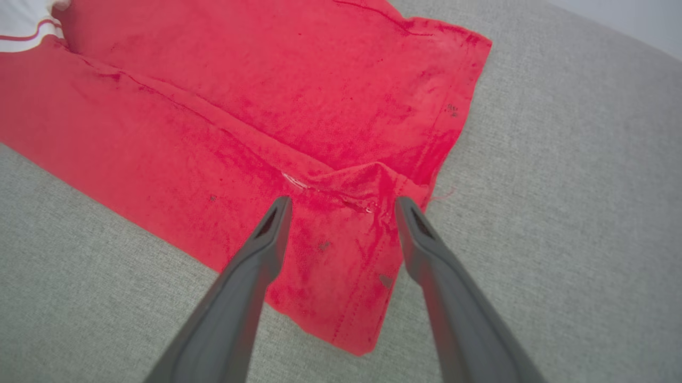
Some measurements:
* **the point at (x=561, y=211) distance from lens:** 17.1 centimeters
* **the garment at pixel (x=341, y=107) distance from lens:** 18.3 centimeters
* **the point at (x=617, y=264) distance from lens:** 16.3 centimeters
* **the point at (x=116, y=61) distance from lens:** 19.1 centimeters
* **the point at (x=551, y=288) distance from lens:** 15.7 centimeters
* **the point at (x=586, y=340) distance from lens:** 15.0 centimeters
